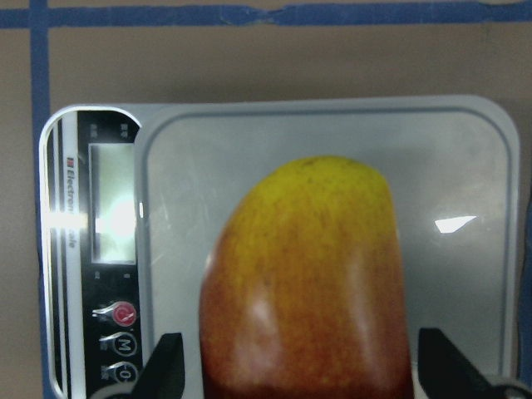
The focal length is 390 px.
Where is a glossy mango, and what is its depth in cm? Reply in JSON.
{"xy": [303, 320], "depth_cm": 10.5}
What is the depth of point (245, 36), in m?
0.184
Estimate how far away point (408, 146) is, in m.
0.143
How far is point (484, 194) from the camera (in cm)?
14.2
